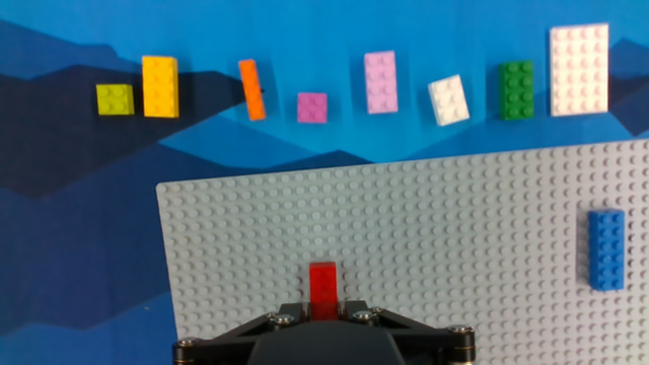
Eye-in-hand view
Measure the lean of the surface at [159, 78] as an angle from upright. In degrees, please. 88
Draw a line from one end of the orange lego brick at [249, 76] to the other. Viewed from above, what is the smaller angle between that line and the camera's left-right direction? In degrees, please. 80
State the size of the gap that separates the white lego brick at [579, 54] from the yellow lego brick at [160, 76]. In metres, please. 0.21
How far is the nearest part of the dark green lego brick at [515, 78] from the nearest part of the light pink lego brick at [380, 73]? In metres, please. 0.06
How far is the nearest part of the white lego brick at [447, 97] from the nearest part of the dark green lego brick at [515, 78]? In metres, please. 0.02
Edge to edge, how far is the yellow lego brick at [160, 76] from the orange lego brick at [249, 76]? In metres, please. 0.03
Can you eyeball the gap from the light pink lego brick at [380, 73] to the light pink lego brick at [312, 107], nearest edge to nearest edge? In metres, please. 0.02
